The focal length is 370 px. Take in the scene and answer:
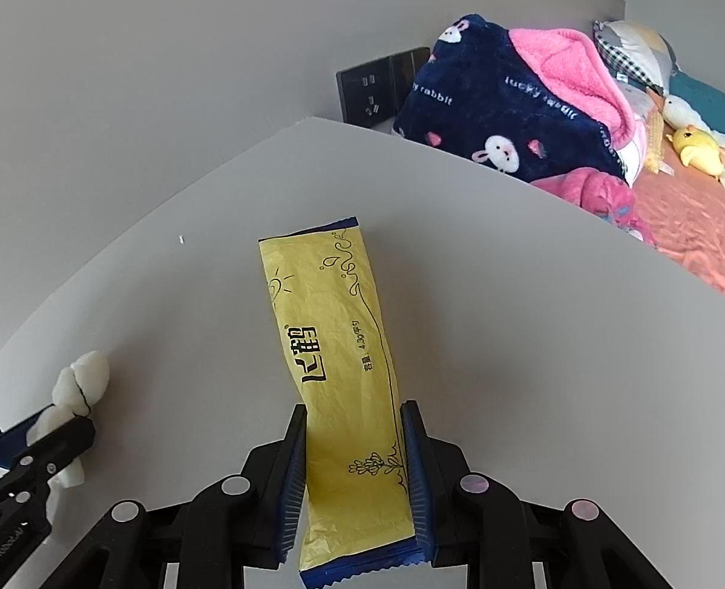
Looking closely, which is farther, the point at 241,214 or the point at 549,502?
the point at 241,214

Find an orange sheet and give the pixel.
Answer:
(719,255)

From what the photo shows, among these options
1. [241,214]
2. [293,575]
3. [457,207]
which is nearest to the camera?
[293,575]

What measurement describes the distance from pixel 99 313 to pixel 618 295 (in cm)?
33.2

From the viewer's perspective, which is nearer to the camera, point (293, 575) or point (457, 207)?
point (293, 575)

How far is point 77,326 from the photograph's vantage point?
207 millimetres

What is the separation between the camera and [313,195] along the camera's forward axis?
262 millimetres

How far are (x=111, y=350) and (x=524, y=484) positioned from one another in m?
0.233

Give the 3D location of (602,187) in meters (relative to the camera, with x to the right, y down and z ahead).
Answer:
(0.219, -0.102, 0.279)

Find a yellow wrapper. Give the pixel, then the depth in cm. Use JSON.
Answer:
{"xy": [338, 352], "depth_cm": 12.1}

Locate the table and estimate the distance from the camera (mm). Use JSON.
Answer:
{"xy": [568, 370], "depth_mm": 152}

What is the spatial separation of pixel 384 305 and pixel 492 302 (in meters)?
0.056

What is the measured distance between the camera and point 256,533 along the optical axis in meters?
0.063

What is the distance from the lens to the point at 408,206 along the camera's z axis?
240 millimetres

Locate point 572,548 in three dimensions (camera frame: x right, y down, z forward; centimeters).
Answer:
(4.2, 4.9, 5.2)

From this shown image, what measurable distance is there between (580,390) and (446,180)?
0.564ft

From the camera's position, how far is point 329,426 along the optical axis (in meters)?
0.105

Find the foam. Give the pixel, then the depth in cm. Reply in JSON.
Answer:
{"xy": [81, 379], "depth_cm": 15.1}

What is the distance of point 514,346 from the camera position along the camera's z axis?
0.541ft

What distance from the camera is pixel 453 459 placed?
86mm

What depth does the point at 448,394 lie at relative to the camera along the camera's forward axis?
15.3 cm
